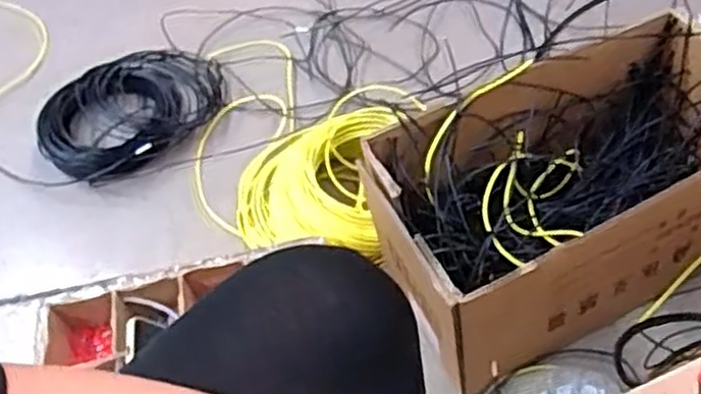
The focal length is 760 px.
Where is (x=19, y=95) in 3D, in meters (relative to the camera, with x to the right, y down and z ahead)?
(-0.521, -0.160, 1.266)

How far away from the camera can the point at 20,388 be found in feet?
1.13

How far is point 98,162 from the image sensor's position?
1094mm

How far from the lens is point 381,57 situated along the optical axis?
3.852 feet

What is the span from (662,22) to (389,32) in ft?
1.58

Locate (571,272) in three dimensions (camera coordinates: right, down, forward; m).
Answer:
(0.211, 0.072, 0.706)

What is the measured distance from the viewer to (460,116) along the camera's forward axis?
31.19 inches

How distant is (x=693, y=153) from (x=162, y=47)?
782 millimetres

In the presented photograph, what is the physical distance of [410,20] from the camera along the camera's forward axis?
1.21 m

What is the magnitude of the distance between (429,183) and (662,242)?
0.25 metres

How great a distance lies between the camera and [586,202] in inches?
33.32

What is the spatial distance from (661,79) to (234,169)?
565 millimetres

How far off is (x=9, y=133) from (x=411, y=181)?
2.419 ft

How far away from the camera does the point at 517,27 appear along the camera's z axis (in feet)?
3.90

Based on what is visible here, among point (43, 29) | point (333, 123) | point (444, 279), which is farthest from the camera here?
point (43, 29)

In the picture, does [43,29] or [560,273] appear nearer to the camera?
[560,273]

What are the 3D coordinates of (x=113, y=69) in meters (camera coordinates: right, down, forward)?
(-0.347, -0.188, 1.171)

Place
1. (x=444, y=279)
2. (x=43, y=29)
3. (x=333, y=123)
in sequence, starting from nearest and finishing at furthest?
(x=444, y=279) < (x=333, y=123) < (x=43, y=29)

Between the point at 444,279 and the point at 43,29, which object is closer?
the point at 444,279

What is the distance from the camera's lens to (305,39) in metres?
1.21

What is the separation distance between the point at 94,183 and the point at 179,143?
12.9 centimetres

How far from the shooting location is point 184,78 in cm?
118.5
